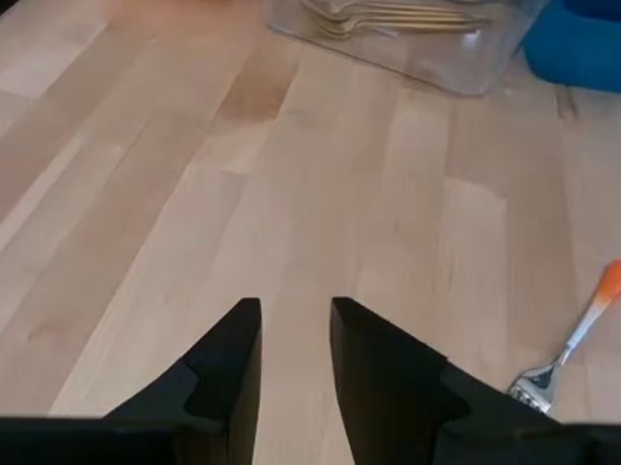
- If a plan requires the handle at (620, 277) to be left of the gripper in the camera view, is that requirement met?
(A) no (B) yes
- A
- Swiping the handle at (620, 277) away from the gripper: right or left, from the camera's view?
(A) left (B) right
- B
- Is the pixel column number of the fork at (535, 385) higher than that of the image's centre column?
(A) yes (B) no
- A
